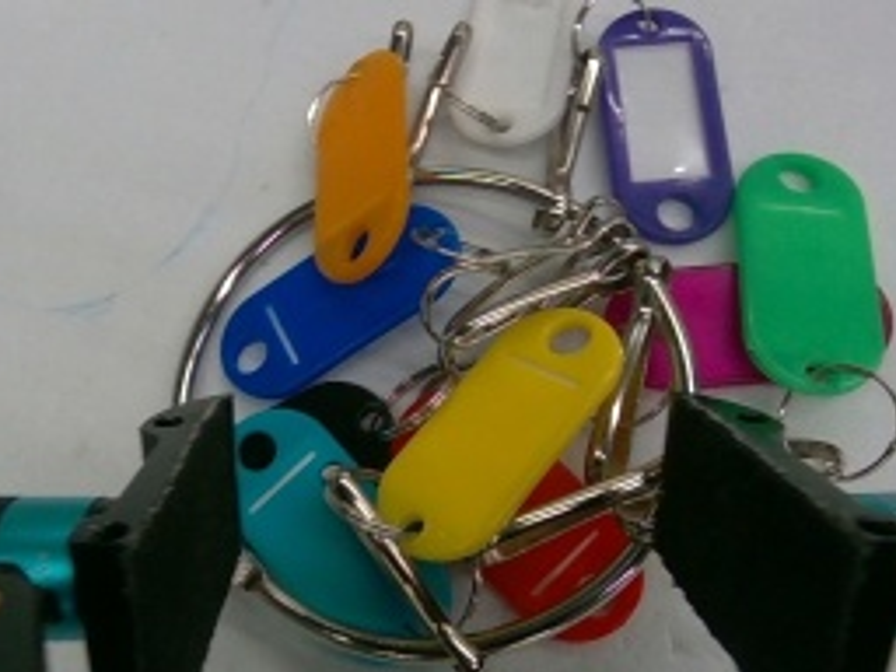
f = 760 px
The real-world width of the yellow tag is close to 1.9cm.
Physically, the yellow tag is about 4.6cm in length.
